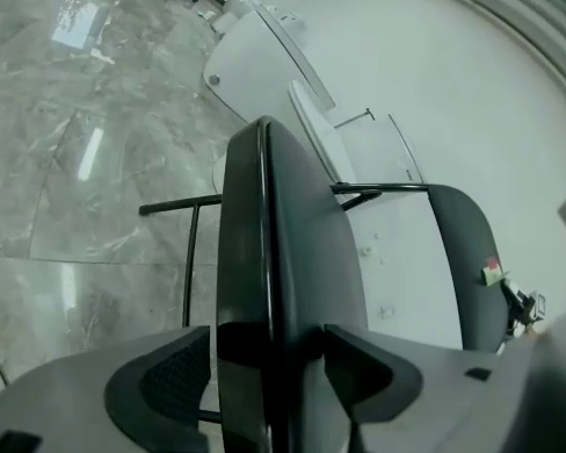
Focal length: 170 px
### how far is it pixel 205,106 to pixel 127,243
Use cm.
74.9 cm

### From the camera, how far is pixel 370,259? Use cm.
96.0 cm

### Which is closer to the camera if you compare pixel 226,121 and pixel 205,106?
pixel 205,106

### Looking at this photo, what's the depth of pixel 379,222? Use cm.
97.3 cm

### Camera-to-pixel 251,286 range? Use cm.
9.7 cm

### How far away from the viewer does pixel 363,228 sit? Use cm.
101.5 cm

